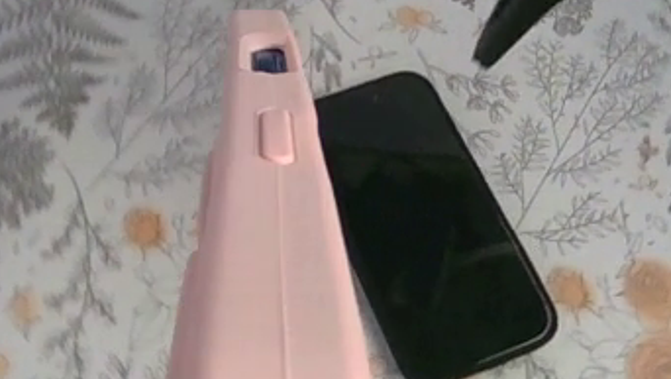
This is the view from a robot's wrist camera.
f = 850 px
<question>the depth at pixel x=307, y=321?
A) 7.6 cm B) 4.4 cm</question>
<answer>A) 7.6 cm</answer>
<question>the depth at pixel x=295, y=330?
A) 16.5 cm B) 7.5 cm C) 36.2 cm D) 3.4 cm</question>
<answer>B) 7.5 cm</answer>
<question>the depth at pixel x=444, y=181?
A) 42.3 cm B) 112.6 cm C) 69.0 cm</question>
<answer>A) 42.3 cm</answer>
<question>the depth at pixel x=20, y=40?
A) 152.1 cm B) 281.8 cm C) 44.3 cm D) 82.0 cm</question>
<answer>C) 44.3 cm</answer>
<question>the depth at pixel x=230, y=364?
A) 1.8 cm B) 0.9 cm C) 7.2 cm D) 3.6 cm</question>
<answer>C) 7.2 cm</answer>
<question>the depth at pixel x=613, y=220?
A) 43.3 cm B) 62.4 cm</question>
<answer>A) 43.3 cm</answer>
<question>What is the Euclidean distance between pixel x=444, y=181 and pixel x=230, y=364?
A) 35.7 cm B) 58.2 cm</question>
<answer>A) 35.7 cm</answer>
